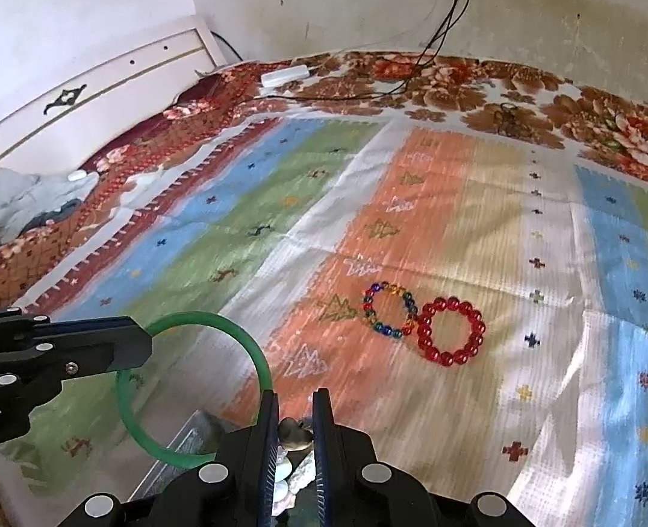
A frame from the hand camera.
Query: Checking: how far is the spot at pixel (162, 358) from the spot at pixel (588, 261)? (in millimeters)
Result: 488
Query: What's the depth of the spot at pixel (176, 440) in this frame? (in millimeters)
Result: 202
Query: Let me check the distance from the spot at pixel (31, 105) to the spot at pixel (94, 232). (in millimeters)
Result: 553
